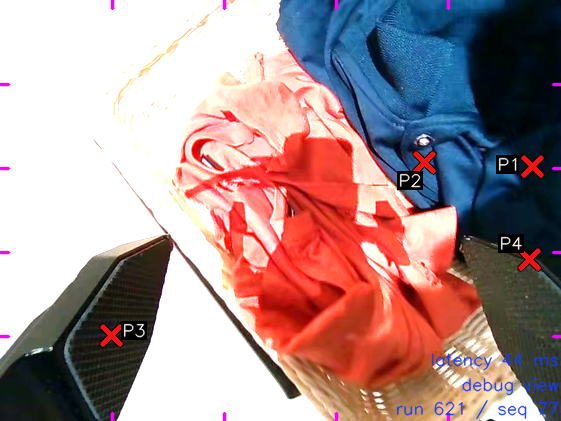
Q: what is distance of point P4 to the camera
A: Somewhere near 7.9 centimeters.
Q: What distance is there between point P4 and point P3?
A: I'd say 9.6 centimeters.
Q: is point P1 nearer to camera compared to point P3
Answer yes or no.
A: No
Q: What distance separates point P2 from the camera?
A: Its depth is about 22.7 centimeters.
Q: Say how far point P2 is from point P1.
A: Just about 6.1 centimeters.
